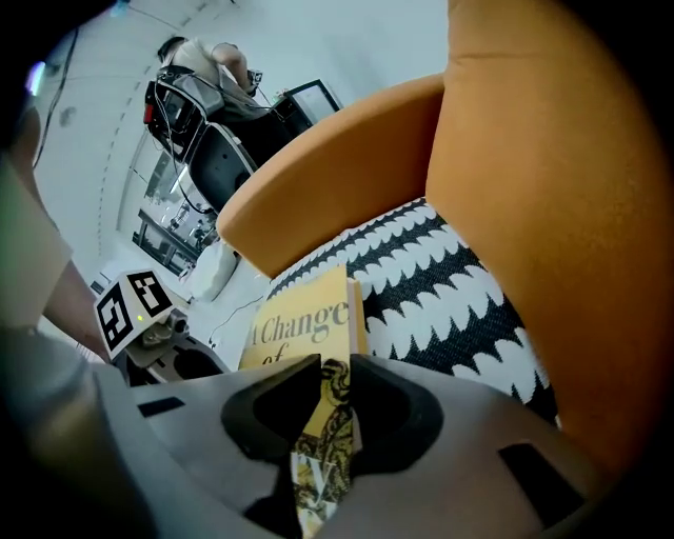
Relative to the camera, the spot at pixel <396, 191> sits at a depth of 22 centimeters.
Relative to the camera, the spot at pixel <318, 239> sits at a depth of 27 centimeters.
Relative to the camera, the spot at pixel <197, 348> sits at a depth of 16 centimeters.
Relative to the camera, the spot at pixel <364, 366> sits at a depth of 8 centimeters.
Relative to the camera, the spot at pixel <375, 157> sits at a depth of 19 centimeters.
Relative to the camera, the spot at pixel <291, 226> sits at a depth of 26 centimeters.
